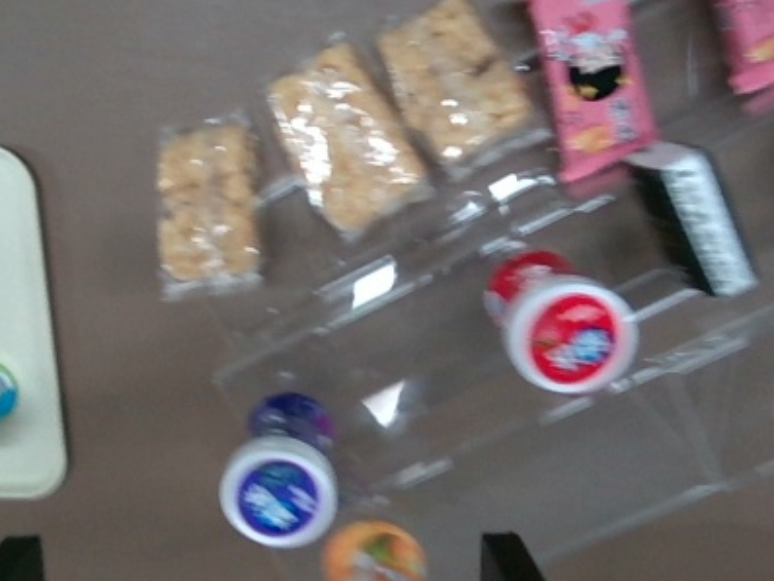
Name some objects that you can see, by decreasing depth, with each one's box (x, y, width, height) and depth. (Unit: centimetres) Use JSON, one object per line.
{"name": "packaged sandwich", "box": [158, 117, 103, 181], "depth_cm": 47.0}
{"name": "packaged sandwich", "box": [269, 43, 160, 193], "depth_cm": 46.3}
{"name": "black small box", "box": [626, 142, 130, 154], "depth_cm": 35.9}

